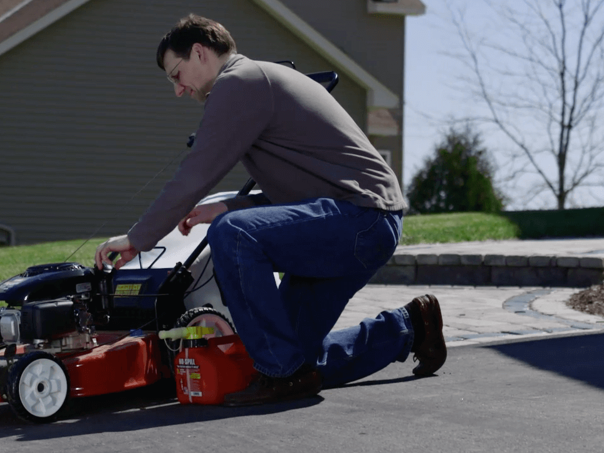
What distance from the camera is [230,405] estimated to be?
4966 millimetres

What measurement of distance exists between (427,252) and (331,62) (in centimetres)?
1126

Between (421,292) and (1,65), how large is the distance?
11.8 meters

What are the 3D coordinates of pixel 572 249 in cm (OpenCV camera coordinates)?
(239, 20, 1108)

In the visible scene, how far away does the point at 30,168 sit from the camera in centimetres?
2019

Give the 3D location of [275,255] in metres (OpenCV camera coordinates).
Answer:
(-0.10, 0.12, 4.89)

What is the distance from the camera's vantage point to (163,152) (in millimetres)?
21145

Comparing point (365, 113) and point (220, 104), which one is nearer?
point (220, 104)

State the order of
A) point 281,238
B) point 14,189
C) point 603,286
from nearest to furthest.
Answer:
point 281,238
point 603,286
point 14,189

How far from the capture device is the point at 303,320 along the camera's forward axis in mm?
5280

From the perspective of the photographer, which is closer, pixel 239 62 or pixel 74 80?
pixel 239 62

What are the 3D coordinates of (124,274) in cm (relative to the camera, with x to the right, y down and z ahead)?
(-76, 21, 528)

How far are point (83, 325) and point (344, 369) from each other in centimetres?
117

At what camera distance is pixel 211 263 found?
5471 millimetres

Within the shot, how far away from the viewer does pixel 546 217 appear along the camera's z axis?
47.9 feet

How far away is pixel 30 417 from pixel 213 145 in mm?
1276

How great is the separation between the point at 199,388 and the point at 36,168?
51.9 feet

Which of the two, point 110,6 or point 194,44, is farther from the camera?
point 110,6

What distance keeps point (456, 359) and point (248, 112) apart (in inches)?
77.5

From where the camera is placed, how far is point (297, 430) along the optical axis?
14.5ft

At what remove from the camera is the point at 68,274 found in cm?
513

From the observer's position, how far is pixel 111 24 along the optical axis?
67.8 ft

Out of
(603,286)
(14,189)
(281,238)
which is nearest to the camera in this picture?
(281,238)
